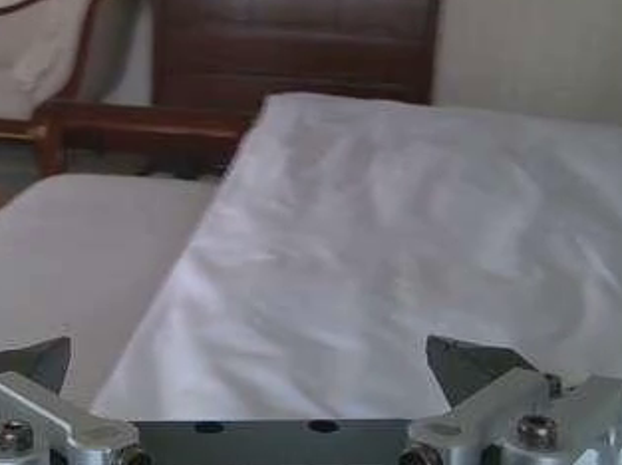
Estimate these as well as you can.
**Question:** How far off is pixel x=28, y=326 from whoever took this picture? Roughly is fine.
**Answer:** Looks like 99 centimetres.

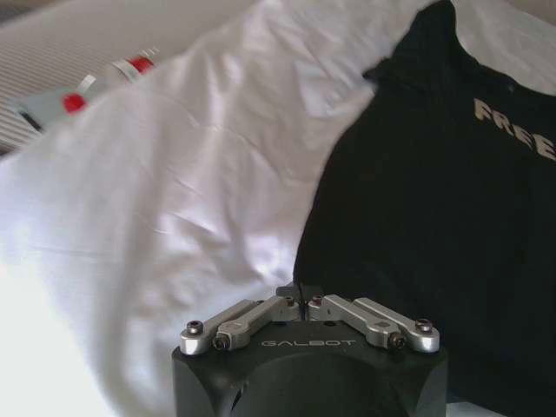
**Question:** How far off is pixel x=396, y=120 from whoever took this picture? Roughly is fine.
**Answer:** Looks like 42 centimetres.

